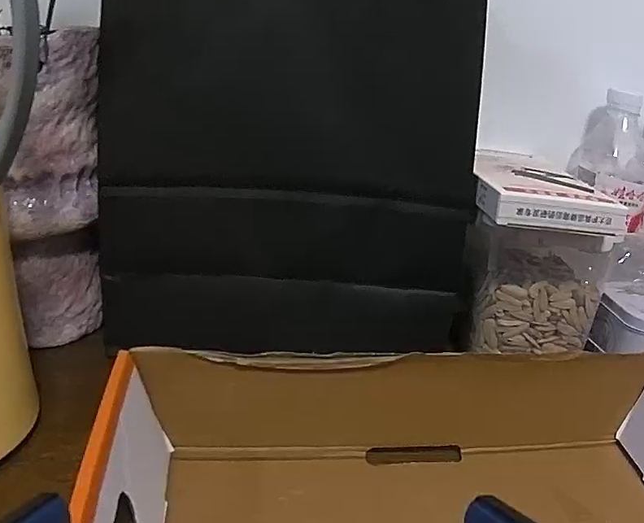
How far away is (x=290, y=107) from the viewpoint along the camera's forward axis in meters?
0.385

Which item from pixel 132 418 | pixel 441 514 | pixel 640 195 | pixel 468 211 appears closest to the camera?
pixel 132 418

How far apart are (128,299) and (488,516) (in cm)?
34.6

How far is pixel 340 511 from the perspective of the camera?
0.962ft

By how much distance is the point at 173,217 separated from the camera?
1.324 feet

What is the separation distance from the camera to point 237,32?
0.369m

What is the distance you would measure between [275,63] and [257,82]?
1.7cm

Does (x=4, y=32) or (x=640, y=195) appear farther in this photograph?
(x=640, y=195)

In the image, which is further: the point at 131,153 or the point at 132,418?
the point at 131,153

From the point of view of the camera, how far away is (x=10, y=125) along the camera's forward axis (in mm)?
255

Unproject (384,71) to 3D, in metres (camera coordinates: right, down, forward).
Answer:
(0.041, -0.123, 0.376)

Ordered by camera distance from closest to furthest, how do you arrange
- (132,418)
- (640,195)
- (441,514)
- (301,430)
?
(132,418)
(441,514)
(301,430)
(640,195)

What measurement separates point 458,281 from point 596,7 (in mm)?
294

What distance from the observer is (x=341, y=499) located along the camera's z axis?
302 millimetres

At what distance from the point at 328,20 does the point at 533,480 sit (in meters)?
0.308

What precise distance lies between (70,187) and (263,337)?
0.175 meters

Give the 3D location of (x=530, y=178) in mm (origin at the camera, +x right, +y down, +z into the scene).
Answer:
(146, -61, 404)

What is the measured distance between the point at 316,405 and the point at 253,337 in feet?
0.400

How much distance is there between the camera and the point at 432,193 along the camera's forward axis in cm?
40.0

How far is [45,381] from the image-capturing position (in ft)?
1.262

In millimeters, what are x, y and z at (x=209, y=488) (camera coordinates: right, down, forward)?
(-59, 119, 299)

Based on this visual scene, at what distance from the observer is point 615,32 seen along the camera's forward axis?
0.478 meters
